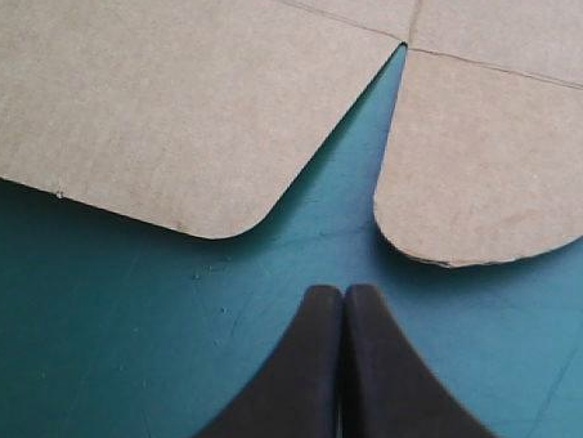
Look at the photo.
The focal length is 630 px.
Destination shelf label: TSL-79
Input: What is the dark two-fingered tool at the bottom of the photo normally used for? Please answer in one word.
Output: Gripping
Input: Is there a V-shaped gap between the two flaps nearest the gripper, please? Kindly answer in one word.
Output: Yes
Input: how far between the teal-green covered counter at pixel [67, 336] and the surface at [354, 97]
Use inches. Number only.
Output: 5.0
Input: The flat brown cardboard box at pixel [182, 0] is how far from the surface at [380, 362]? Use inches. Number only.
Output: 7.5
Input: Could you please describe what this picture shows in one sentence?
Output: A flat piece of brown cardboard with rounded flaps lies on a scratched teal surface, with the dark tips of a gripper at the bottom edge.
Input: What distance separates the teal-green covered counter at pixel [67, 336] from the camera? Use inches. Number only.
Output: 8.5
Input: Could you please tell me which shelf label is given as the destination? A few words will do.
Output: Shelf label TSL-79
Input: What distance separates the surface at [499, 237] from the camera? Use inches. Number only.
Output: 7.8
